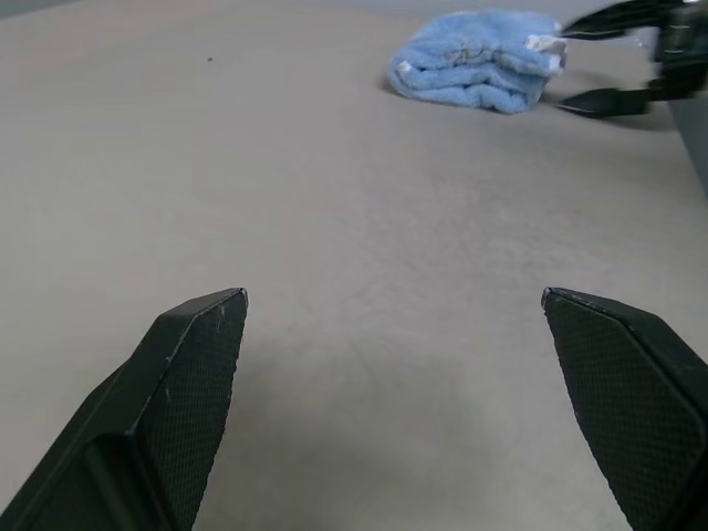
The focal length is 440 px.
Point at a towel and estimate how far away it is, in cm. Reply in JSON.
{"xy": [492, 60], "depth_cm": 39.3}
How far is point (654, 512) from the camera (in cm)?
6.6
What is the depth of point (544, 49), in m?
0.376
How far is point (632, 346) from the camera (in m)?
0.071
